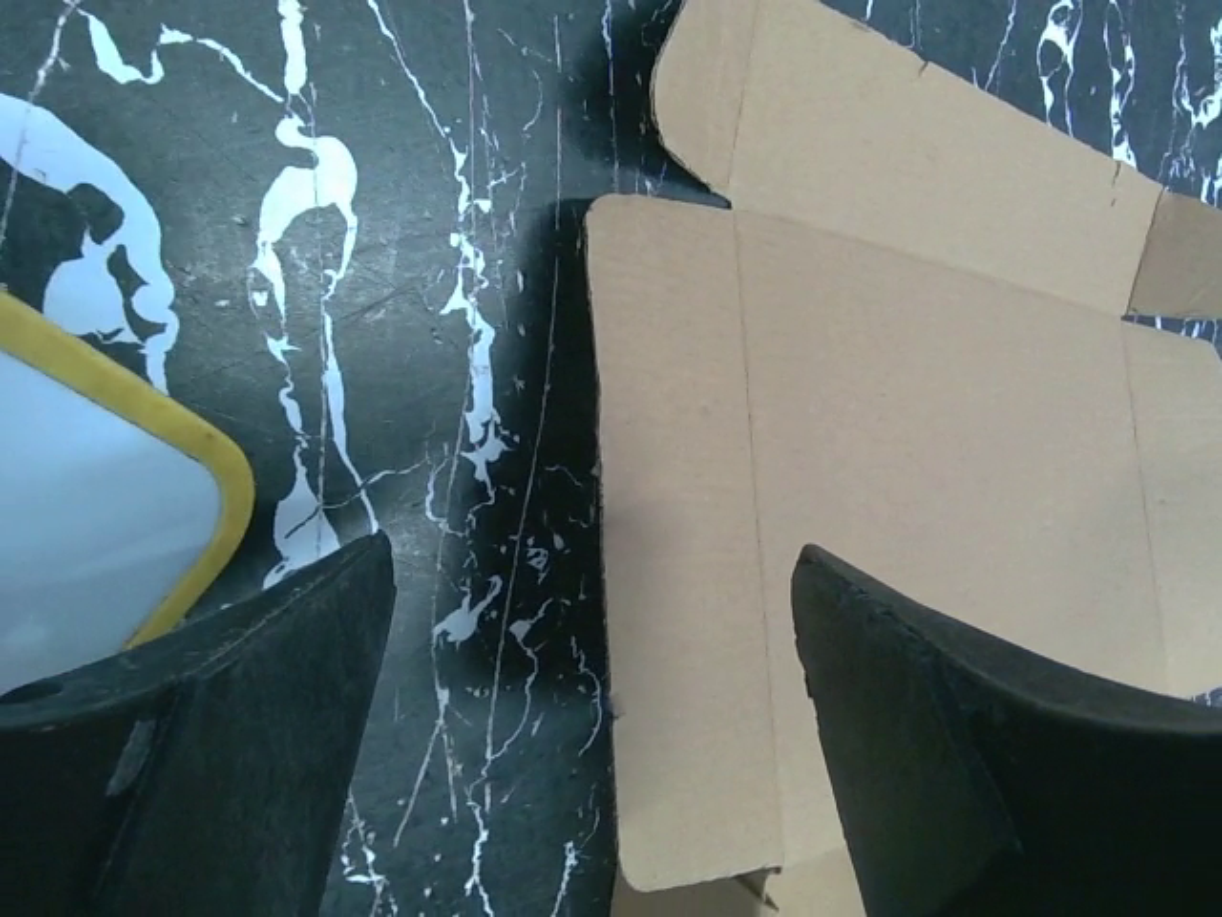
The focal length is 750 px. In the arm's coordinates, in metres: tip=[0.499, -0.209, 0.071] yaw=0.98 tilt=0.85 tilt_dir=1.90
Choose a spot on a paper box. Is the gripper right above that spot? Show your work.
Paper box: at (881, 363)
Going straight down, the gripper lands at: (479, 500)
Offset right in the image: about 0.133 m
Offset up in the image: about 0.029 m
Image right, in the arm's axes = (cos(yaw), sin(yaw)) = (cos(0.98), sin(0.98)) = (0.557, 0.830)
Image up, in the arm's axes = (-sin(yaw), cos(yaw)) = (-0.830, 0.557)
Move = offset right * image right + offset up * image up = 0.133 * (0.557, 0.830) + 0.029 * (-0.830, 0.557) = (0.050, 0.127) m
Target = tip + move = (0.499, -0.209) + (0.050, 0.127) = (0.549, -0.082) m
Distance to move = sqrt(0.050^2 + 0.127^2) = 0.136 m
Lined up (within 0.02 m)? 0.136 >= 0.02, so no
